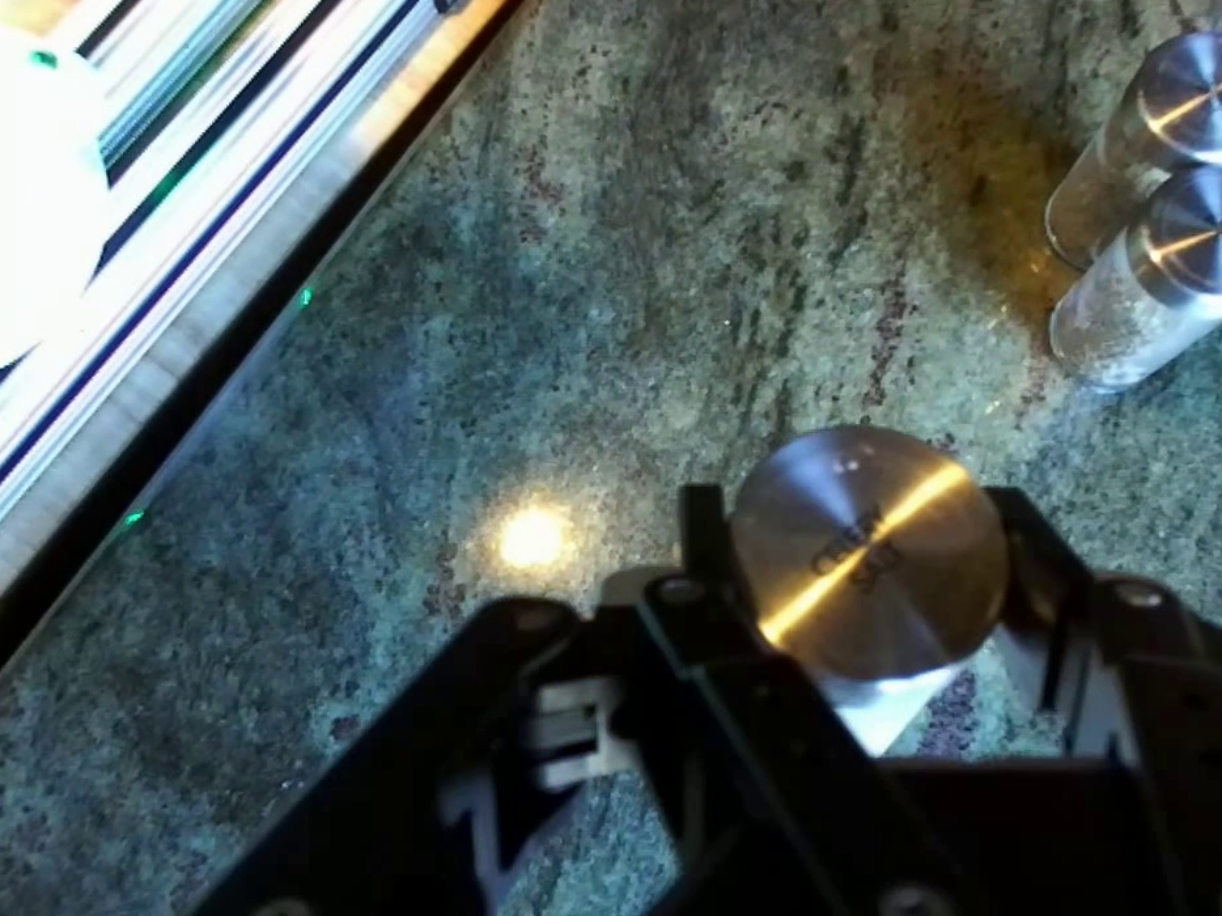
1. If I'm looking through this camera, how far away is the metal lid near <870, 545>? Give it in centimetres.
14.4 cm
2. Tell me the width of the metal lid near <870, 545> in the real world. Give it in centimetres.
4.1 cm
